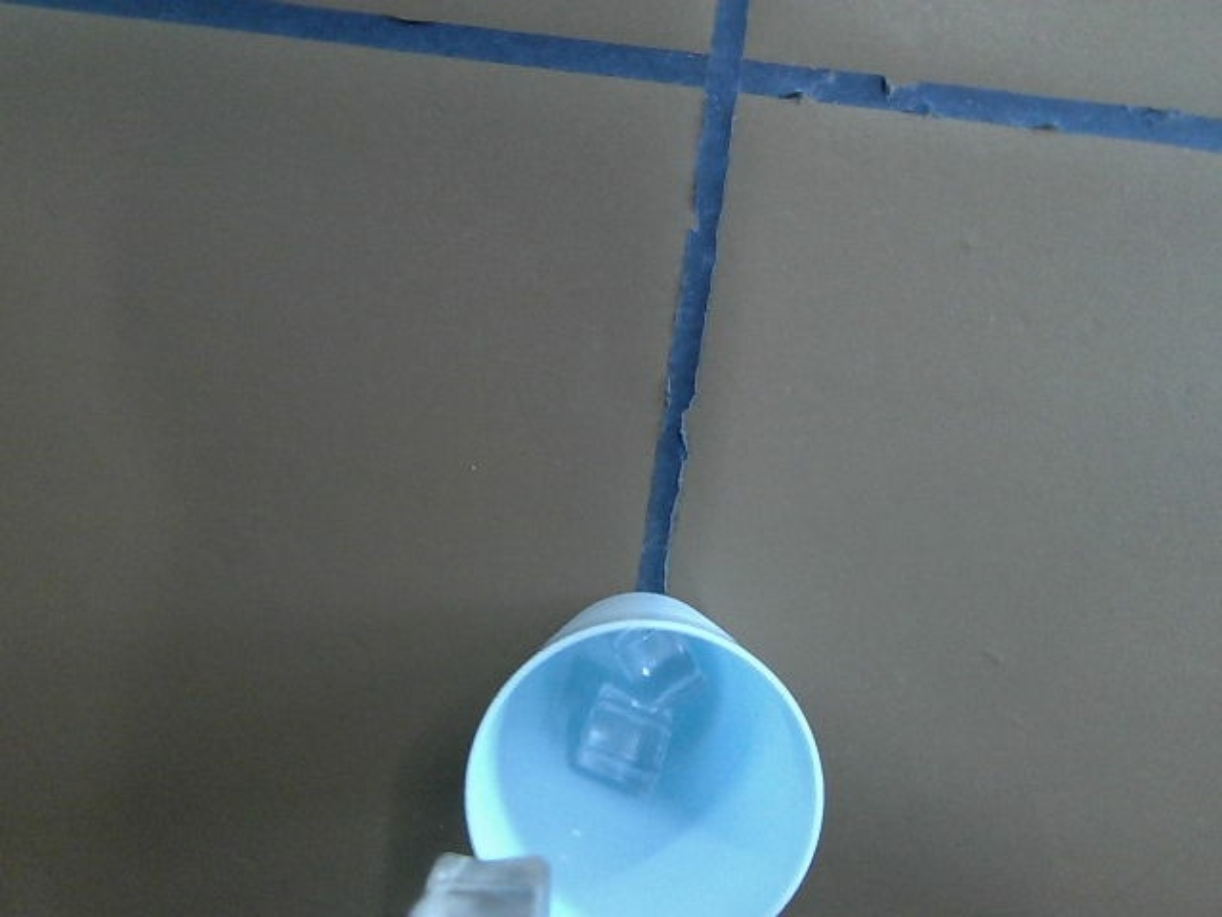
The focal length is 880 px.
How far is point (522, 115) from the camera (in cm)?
26.4
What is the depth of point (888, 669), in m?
0.270
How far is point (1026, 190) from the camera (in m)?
0.262
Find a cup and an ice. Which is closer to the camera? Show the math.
Cup: pixel (646, 759), depth: about 26.3 cm
Ice: pixel (468, 887), depth: about 15.3 cm
Compare the depths: 15.3 < 26.3
Closer to the camera: ice
